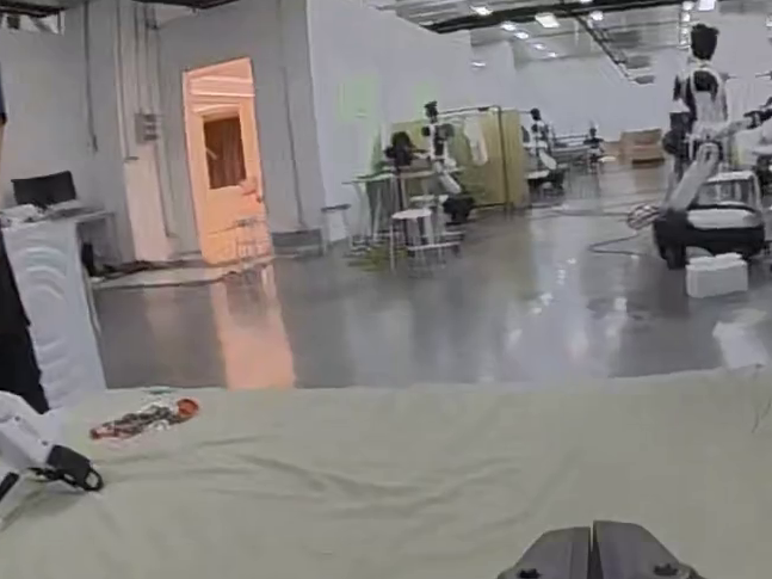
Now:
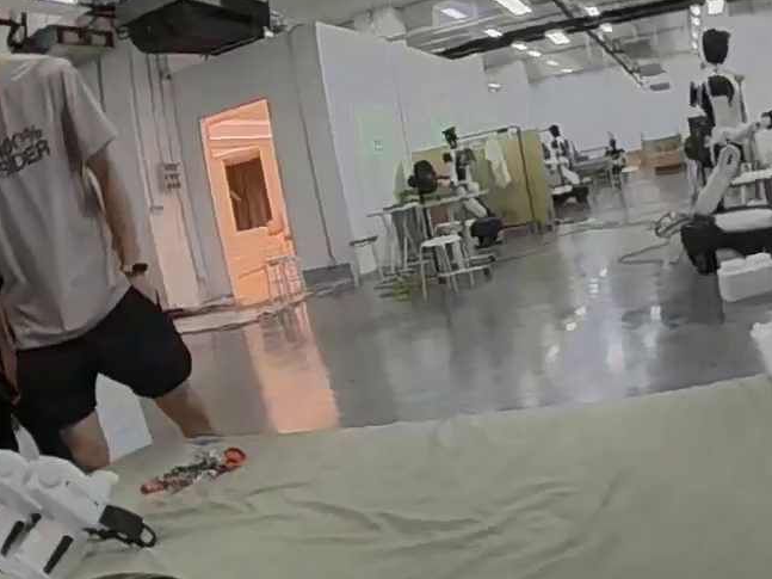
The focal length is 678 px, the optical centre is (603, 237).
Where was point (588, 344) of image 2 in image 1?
[551, 329]
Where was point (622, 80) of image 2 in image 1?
[607, 69]
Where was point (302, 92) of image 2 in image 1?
[287, 53]
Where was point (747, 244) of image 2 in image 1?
[718, 242]
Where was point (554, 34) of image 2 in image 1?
[543, 17]
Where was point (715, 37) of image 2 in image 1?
[704, 33]
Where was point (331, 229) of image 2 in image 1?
[303, 194]
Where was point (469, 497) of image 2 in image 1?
[419, 464]
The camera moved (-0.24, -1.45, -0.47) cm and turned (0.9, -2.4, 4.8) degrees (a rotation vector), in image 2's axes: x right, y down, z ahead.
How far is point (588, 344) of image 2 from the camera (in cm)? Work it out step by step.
Same point in image 1: (551, 329)
Lens distortion: small
With the camera's turn undone = (551, 329) rotated by (-0.9, 2.4, -4.8) degrees = (588, 343)
Parallax in y = 343 - 344 = -1 px, too small to triangulate
Depth ≈ 338.9 cm
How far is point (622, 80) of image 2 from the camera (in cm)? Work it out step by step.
Same point in image 1: (607, 69)
Lens distortion: small
With the camera's turn undone = (607, 69) rotated by (-0.9, 2.4, -4.8) degrees = (622, 79)
Parallax in y = 79 - 80 = -1 px, too small to triangulate
Depth ≈ 743.0 cm
